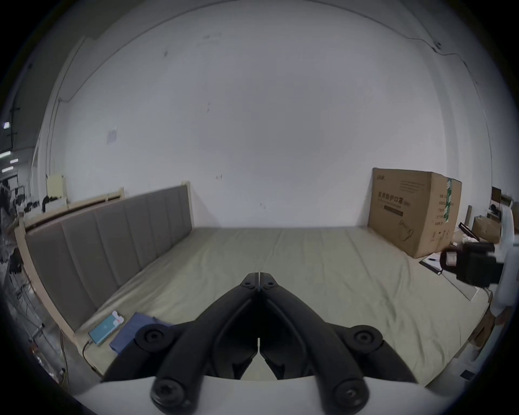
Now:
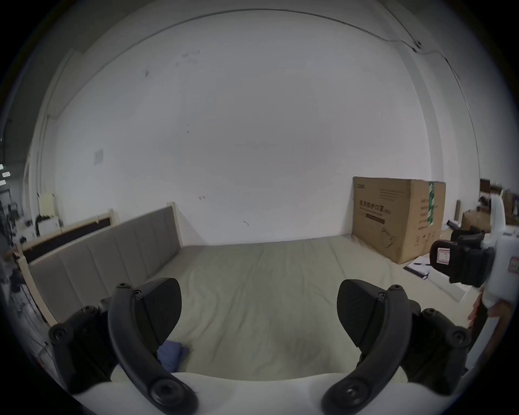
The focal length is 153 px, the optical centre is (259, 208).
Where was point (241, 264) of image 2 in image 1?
[257, 247]
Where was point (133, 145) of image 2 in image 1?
[148, 123]
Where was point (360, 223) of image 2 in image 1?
[377, 215]
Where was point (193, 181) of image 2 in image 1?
[210, 160]
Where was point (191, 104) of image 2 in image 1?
[212, 84]
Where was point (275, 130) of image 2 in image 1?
[298, 114]
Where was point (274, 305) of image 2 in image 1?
[295, 290]
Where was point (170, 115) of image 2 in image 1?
[189, 94]
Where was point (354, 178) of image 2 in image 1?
[374, 169]
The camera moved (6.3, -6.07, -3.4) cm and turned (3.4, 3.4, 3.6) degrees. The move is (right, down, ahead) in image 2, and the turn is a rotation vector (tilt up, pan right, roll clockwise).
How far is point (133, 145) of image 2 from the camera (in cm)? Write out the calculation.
Same point in image 1: (148, 123)
Lens distortion: too large to triangulate
Estimated depth ≈ 104.2 cm
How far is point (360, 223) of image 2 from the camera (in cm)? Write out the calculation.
Same point in image 1: (377, 215)
Lens distortion: too large to triangulate
Estimated depth ≈ 107.9 cm
